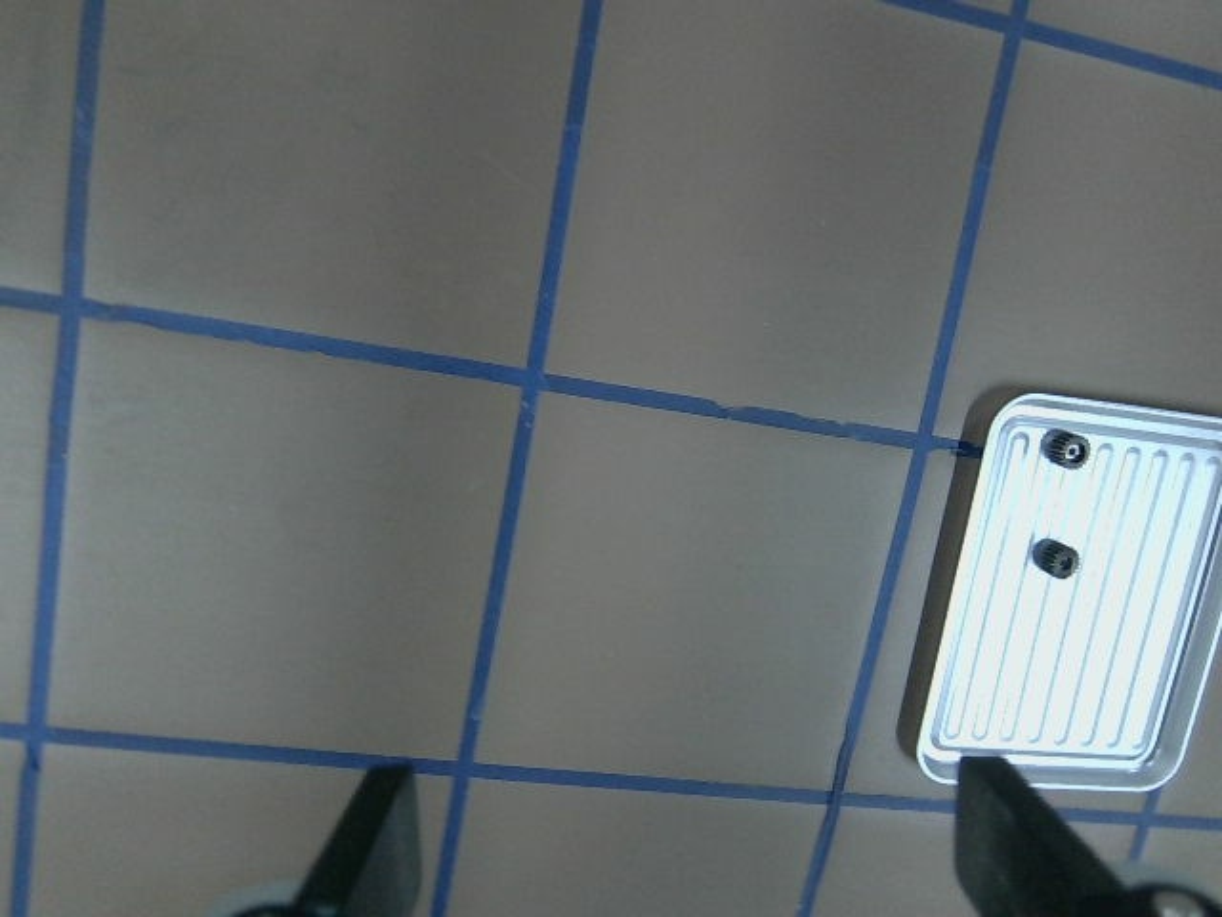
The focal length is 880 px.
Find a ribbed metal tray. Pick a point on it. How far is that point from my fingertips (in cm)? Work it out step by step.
Where the fingertips would meet: at (682, 784), depth ≈ 16.0 cm
Ribbed metal tray: at (1072, 669), depth ≈ 58.0 cm
Ahead = object depth − fingertip depth = 58.0 − 16.0 = 42.0 cm
Right of the fingertips ≈ 28.5 cm
Down from the fingertips ≈ 8.3 cm
Straight-line distance = √(ahead² + right² + down²) = √(42.0² + 28.5² + 8.3²) = 51.4 cm
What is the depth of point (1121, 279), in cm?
53.4
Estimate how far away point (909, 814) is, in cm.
58.7
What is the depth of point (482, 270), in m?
0.48
